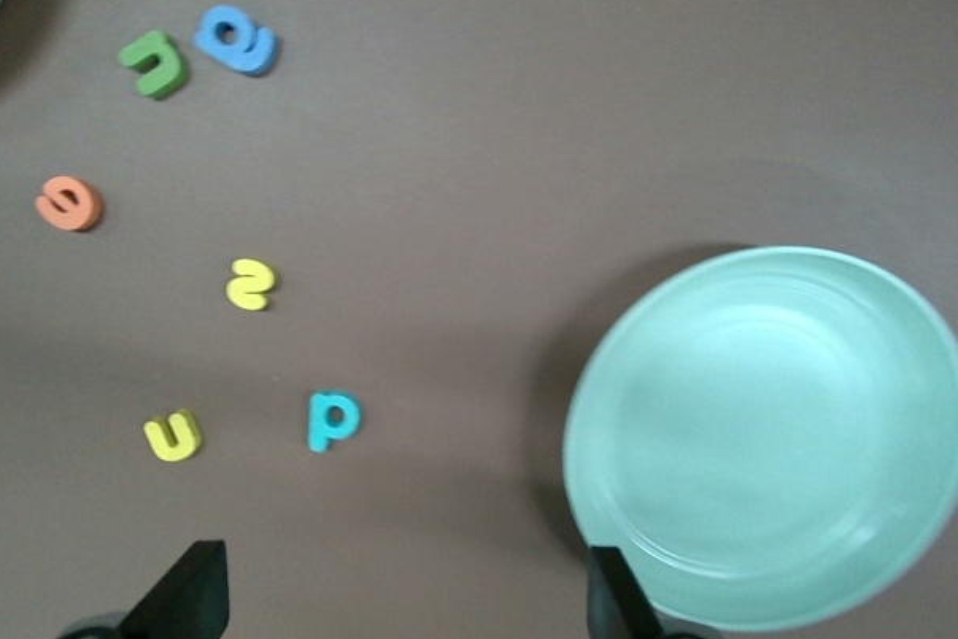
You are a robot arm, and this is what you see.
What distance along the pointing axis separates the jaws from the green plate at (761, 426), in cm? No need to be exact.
15 centimetres
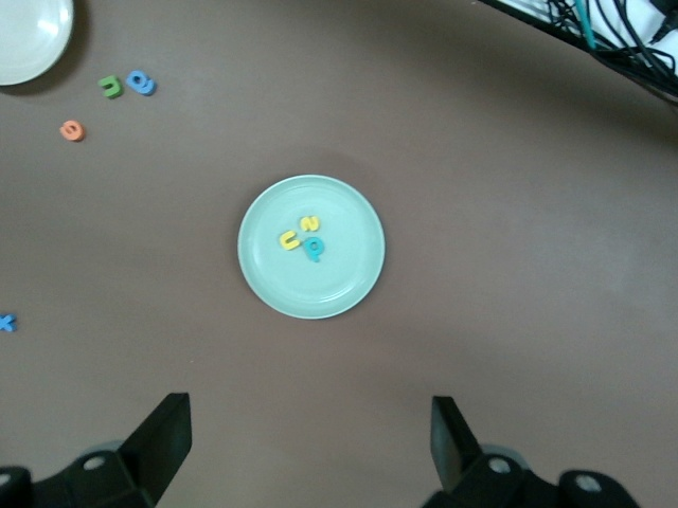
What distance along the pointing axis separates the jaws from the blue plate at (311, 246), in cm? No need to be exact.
42 centimetres
